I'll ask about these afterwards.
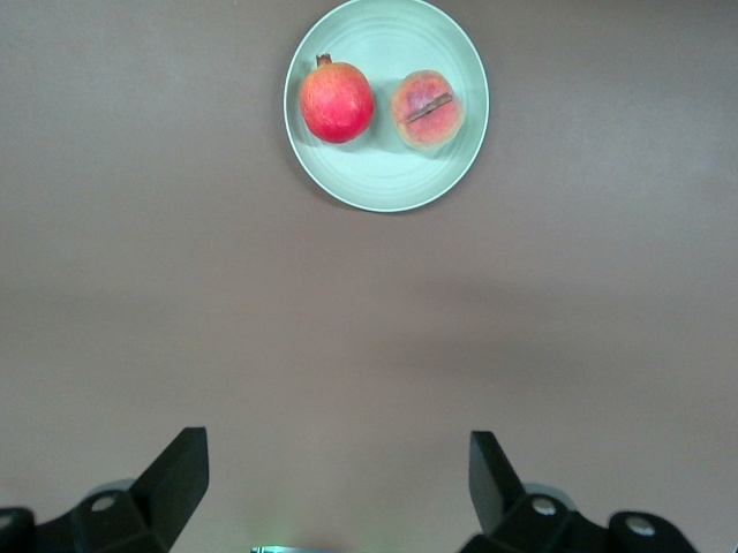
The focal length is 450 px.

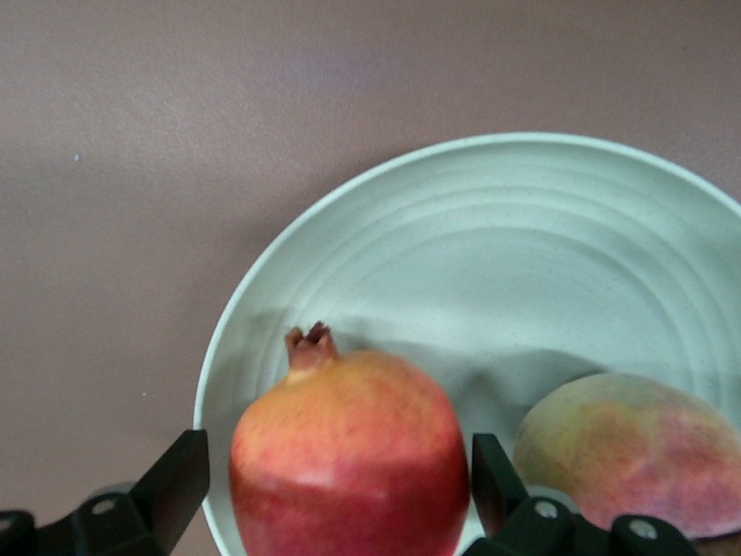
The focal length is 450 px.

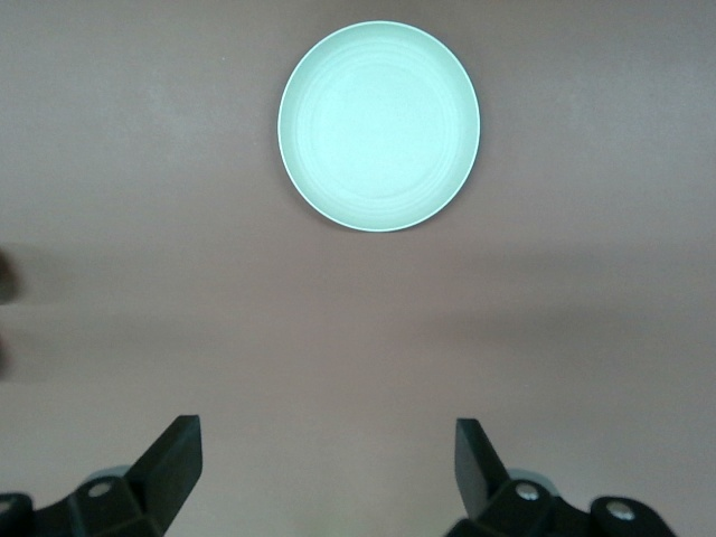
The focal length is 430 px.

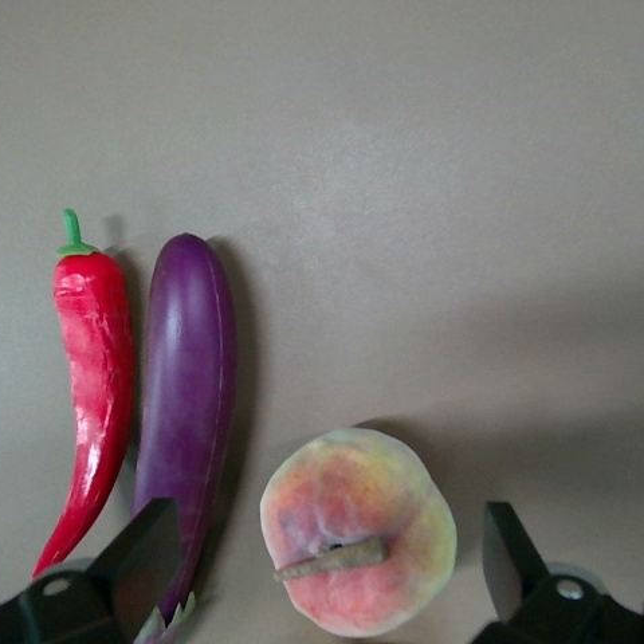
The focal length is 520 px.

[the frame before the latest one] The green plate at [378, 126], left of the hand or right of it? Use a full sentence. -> The lateral correction needed for the green plate at [378, 126] is to the right.
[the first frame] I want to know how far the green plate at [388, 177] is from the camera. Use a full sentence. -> The distance between the camera and the green plate at [388, 177] comes out to 52.6 cm.
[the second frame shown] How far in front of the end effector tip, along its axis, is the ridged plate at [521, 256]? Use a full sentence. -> The axial distance from the jaws to the ridged plate at [521, 256] is 1.0 cm.
